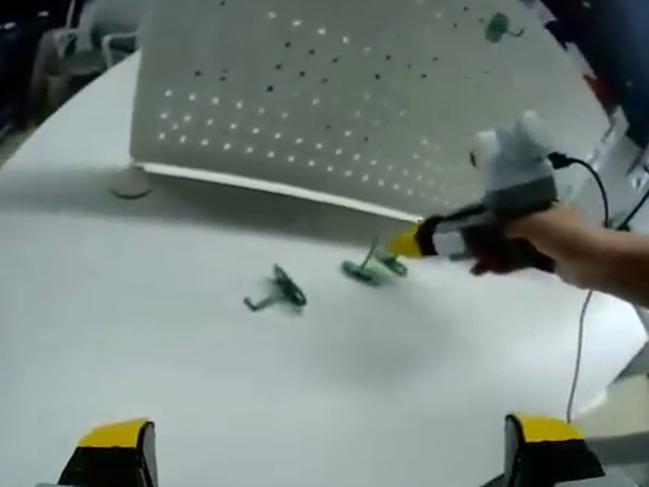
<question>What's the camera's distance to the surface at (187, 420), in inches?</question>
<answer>6.7 in</answer>
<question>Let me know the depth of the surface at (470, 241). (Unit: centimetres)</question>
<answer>25.4 cm</answer>
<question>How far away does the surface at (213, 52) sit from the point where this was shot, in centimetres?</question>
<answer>25.5 cm</answer>
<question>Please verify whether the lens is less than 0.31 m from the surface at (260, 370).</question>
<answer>yes</answer>
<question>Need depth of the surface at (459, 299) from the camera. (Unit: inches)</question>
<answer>15.3 in</answer>
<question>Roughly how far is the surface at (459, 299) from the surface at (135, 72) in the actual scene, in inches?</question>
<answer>31.3 in</answer>
